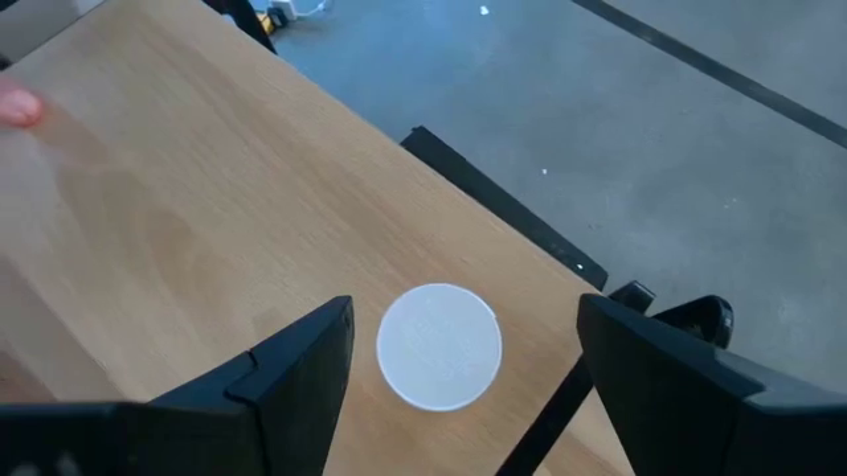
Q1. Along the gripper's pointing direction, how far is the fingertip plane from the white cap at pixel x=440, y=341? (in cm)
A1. Approximately 3.4 cm.

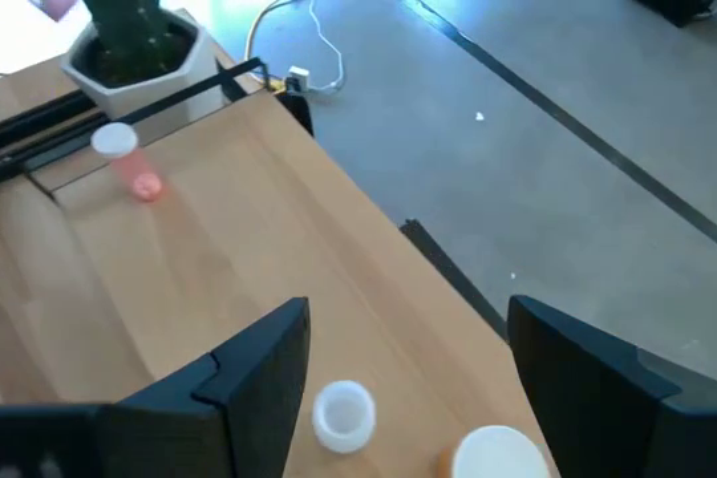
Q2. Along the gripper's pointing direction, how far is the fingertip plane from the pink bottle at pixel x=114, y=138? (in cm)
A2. Approximately 19.7 cm.

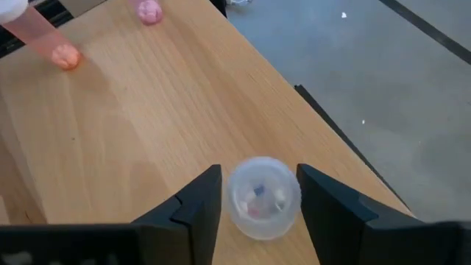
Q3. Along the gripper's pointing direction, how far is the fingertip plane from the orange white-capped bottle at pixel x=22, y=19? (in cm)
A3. Approximately 8.1 cm.

